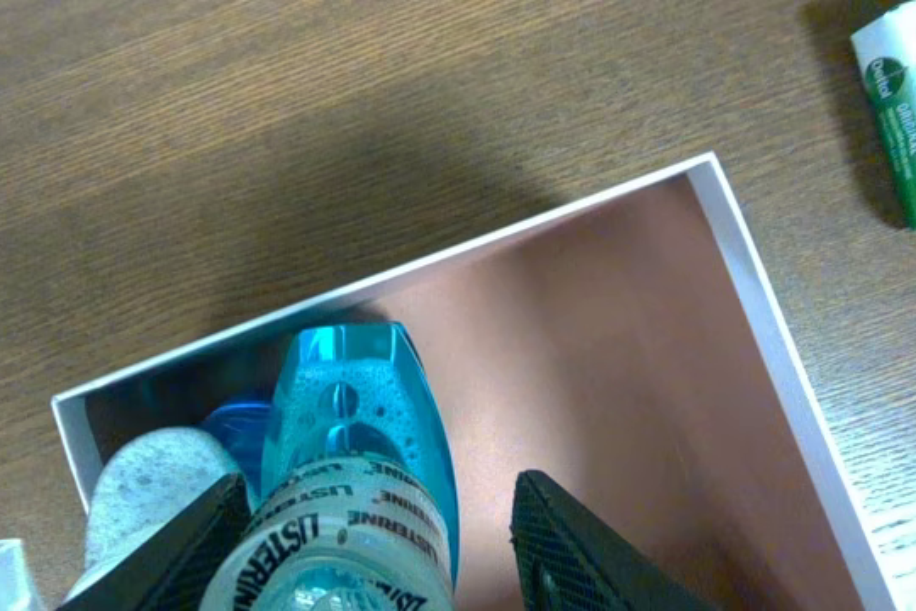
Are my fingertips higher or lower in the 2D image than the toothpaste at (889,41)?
The fingertips are lower in the 2D image.
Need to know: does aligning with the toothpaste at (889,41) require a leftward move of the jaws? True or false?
false
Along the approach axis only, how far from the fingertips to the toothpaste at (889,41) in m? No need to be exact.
The along-axis distance from the fingertips to the toothpaste at (889,41) works out to 0.17 metres.
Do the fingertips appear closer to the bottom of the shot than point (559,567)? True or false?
False.
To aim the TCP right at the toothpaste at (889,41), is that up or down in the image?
Aiming the end effector at the toothpaste at (889,41) requires, in the camera image, a move up.
